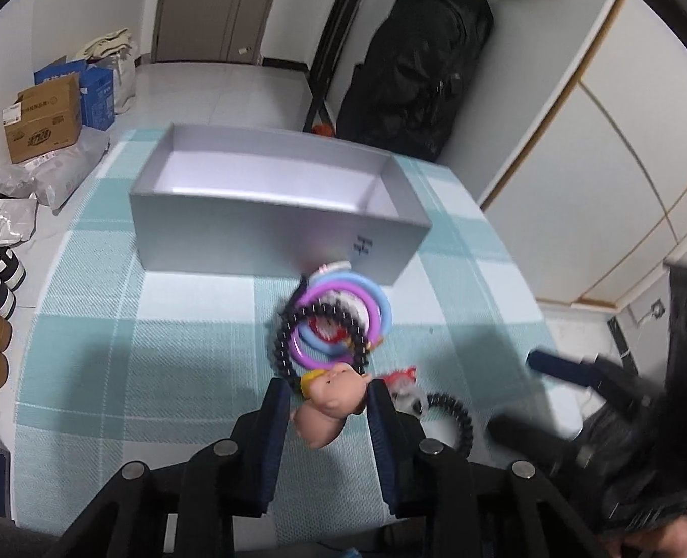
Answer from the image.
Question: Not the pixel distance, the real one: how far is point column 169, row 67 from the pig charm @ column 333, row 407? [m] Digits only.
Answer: 2.457

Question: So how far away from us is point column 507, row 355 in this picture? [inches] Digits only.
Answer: 9.0

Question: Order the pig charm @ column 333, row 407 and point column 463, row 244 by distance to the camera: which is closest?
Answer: pig charm @ column 333, row 407

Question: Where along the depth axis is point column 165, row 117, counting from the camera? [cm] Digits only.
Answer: 108.8

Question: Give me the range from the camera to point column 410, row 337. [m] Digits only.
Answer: 0.208

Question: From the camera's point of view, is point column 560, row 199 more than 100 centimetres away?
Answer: Nope

